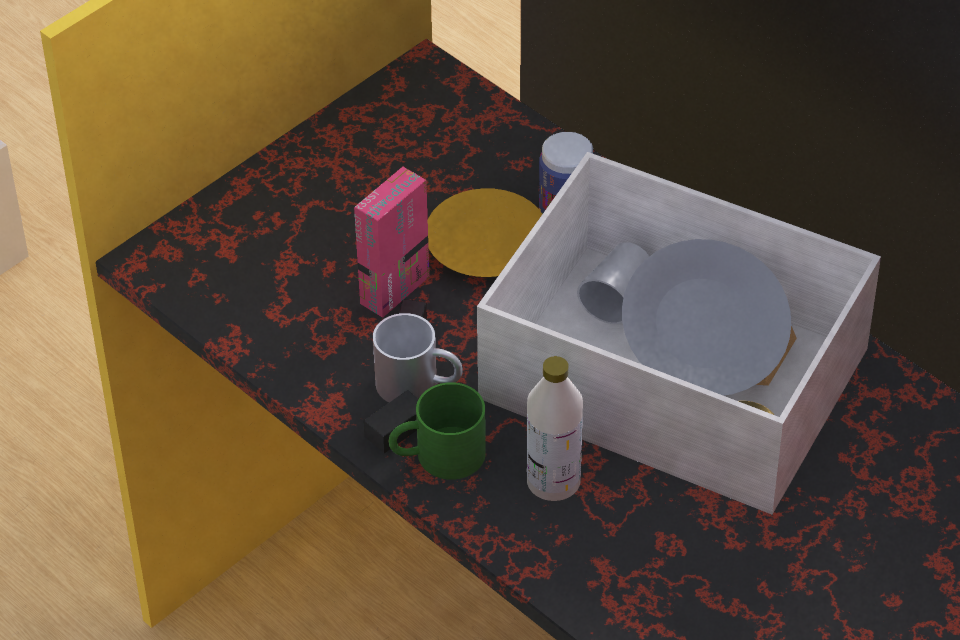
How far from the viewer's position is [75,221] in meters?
3.444

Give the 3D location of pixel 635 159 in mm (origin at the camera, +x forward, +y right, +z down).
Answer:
(3956, 231, -238)

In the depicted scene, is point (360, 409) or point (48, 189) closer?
point (360, 409)

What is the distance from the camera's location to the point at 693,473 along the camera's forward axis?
3.222 m

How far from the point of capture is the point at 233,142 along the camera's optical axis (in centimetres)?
357.8

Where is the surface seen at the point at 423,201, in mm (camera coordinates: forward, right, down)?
(3359, -71, -150)

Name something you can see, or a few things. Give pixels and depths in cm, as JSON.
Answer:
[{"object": "box", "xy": [390, 420], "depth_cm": 326.4}, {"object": "mug", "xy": [408, 357], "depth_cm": 336.5}]

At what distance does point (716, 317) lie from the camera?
10.803 feet

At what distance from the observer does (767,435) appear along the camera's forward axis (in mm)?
3104

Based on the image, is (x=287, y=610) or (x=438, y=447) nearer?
(x=438, y=447)

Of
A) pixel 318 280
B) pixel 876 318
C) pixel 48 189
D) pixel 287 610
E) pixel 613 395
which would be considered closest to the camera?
pixel 613 395

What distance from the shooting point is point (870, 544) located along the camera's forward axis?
10.401ft

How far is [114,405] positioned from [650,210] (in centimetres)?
83.1

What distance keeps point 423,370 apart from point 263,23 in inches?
21.19

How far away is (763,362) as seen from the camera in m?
3.260

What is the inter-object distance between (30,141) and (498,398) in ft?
5.821

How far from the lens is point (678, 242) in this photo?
130.18 inches

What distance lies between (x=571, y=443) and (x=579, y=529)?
0.113m
